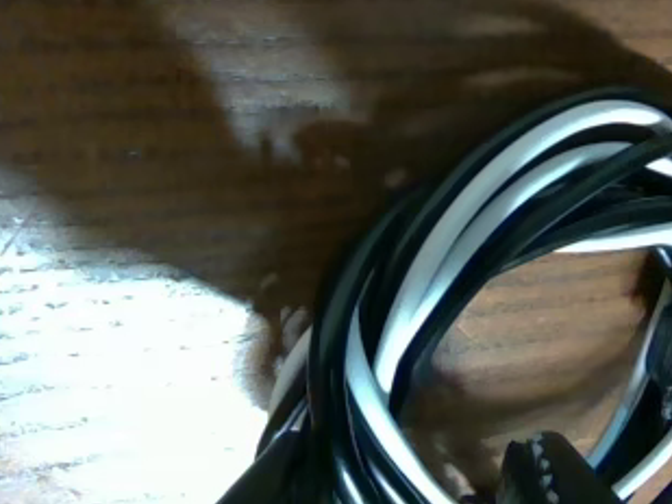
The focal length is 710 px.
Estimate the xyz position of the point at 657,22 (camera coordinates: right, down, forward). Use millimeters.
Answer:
(47, -34, 97)

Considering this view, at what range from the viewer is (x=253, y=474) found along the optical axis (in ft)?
0.27

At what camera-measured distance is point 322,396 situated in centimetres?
10.0

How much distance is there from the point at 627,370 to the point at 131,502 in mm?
96

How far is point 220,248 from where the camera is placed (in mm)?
102

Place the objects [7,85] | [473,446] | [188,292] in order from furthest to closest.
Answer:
[473,446], [188,292], [7,85]

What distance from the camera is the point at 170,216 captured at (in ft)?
0.32

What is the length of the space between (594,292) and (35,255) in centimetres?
9.0

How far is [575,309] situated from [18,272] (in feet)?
0.29

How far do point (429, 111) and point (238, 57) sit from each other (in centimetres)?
2.7

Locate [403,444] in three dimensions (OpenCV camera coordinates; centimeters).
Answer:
(1.0, 2.7, 10.0)

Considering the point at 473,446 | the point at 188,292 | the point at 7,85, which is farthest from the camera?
the point at 473,446

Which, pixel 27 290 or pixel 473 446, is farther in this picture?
pixel 473 446

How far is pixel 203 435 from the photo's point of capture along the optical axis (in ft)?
0.40

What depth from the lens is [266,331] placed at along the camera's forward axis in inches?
4.41

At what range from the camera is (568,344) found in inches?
5.15

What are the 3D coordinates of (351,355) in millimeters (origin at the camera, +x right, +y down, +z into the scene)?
(2, 14, 97)

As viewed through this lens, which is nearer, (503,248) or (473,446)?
(503,248)

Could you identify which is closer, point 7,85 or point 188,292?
point 7,85

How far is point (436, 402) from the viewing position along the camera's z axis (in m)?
0.13

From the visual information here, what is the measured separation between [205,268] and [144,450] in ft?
0.12

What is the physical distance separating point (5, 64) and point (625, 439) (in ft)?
0.40

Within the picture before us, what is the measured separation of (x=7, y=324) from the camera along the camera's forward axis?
0.333ft
